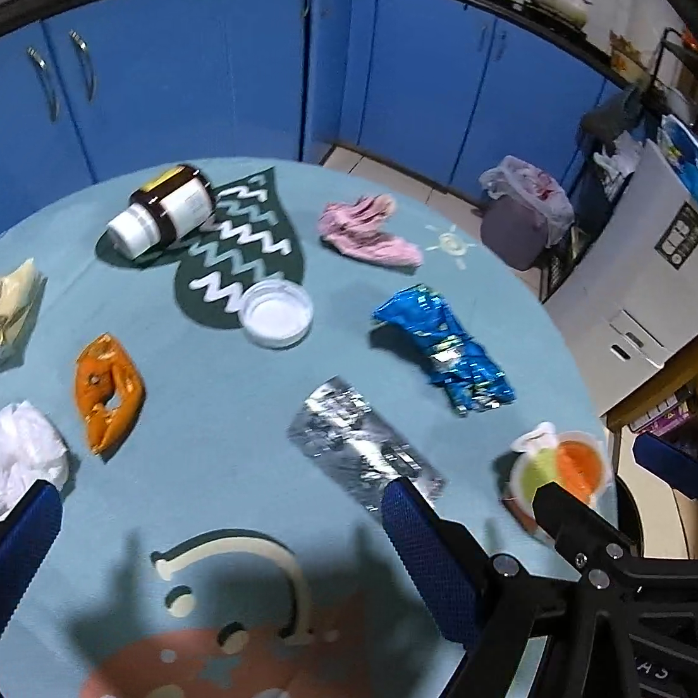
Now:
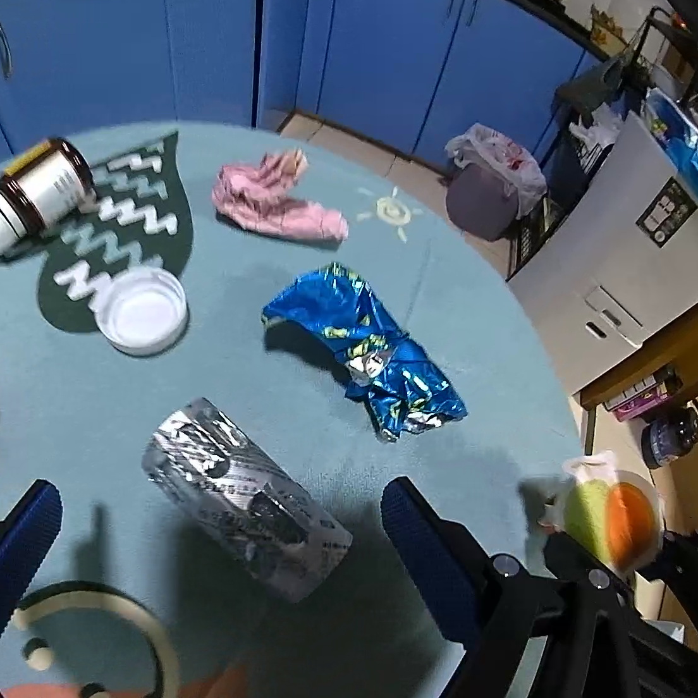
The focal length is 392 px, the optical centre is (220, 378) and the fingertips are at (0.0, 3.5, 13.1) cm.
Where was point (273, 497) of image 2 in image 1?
[393, 446]
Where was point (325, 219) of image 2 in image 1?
[406, 249]
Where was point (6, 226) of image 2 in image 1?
[145, 235]
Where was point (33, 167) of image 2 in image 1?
[167, 187]
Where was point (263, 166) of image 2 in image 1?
[359, 205]
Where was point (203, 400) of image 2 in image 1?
[339, 377]
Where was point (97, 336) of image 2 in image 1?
[234, 331]
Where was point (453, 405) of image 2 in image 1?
[505, 390]
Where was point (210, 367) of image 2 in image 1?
[329, 358]
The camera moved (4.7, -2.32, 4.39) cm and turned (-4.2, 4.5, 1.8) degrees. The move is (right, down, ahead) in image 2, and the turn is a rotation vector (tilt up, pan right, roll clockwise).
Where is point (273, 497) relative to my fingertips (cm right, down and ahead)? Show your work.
Same point in image 1: (393, 446)
Lens distortion: significant, but it mostly cancels in the depth
Corrected for the turn = (393, 446) rotated by (4.2, -4.5, -1.8) degrees = (357, 410)
Disparity in y = 410 - 497 = -87 px
Pixels from centre = 410 - 378 = 32 px
Depth = (focal length * move down - pixels from centre * move ahead) / disparity = (392 * (-2.32) - 32 * 4.39) / (-87) = (-909.44 - 140.48) / (-87) = -1049.92 / (-87) = 12.1 cm
Right of the camera = (x - centre x) * depth / focal length = (273 - 220) * 12.1 / 392 = 1.6 cm
Down from the camera = (y - centre y) * depth / focal length = (497 - 378) * 12.1 / 392 = 3.7 cm
From the fingertips = (right, down, depth) - fingertips = (1.6, 3.7, 12.1) - (0.0, 3.5, 13.1) = (1.6, 0.2, -1.0) cm
Is that point where the fingertips would close? yes
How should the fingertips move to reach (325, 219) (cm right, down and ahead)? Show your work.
Same point in image 1: (406, 249)
Lens distortion: too large to triangulate
Estimated depth ~ 18.9 cm
Right of the camera ~ 5.5 cm
Down from the camera ~ -8.4 cm
From the fingertips = (right, down, depth) - fingertips = (5.5, -8.4, 18.9) - (0.0, 3.5, 13.1) = (5.5, -11.9, 5.8) cm
Is that point where the fingertips would close? no
